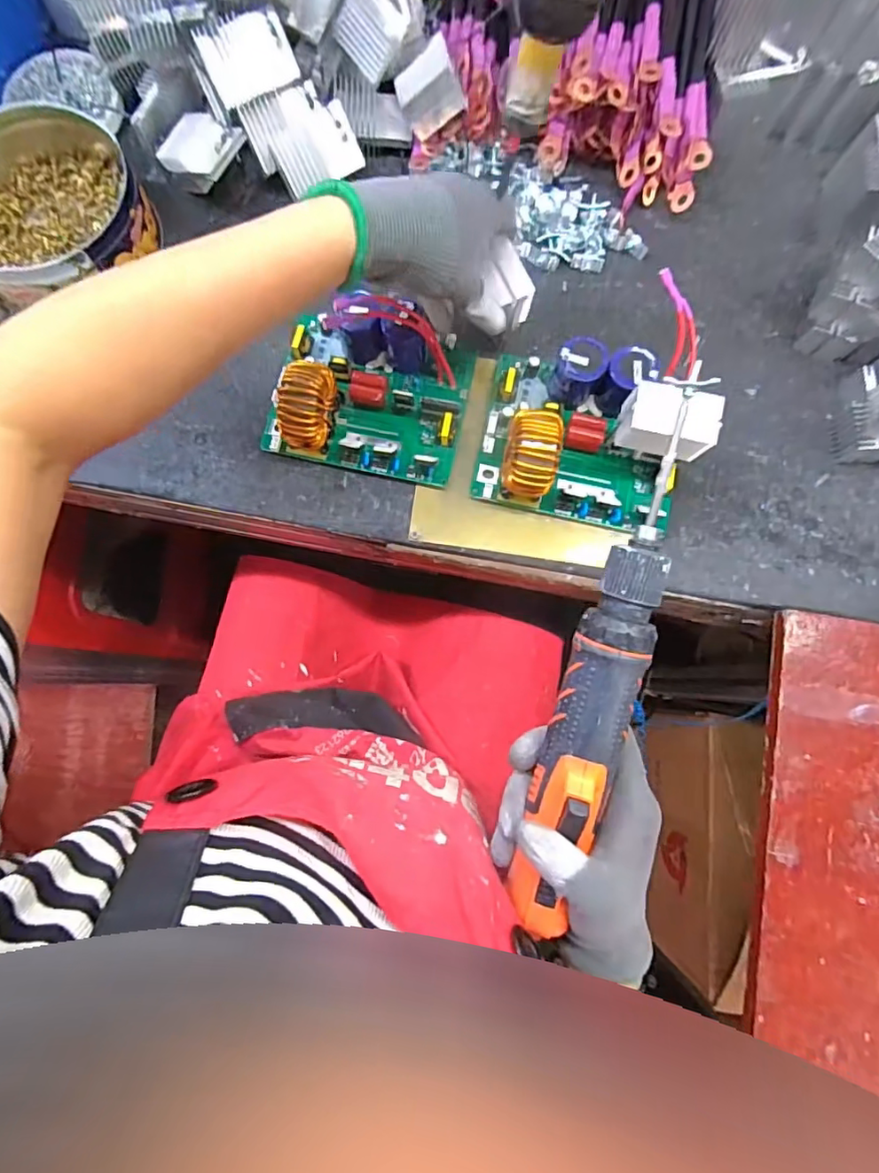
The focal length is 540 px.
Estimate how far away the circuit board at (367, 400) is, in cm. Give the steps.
Edges: (281, 369), (463, 409)
True size ≈ 13.9 cm
Size in the image = √((463 - 281)² + (409 - 369)²) = 186 px
Depth = focal length · true size / size in the image = 540 · 13.9 / 186 = 40.4 cm
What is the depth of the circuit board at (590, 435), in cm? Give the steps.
Edges: (494, 387), (718, 438)
True size ≈ 16.5 cm
Size in the image = √((718 - 494)² + (438 - 387)²) = 230 px
Depth = focal length · true size / size in the image = 540 · 16.5 / 230 = 38.7 cm
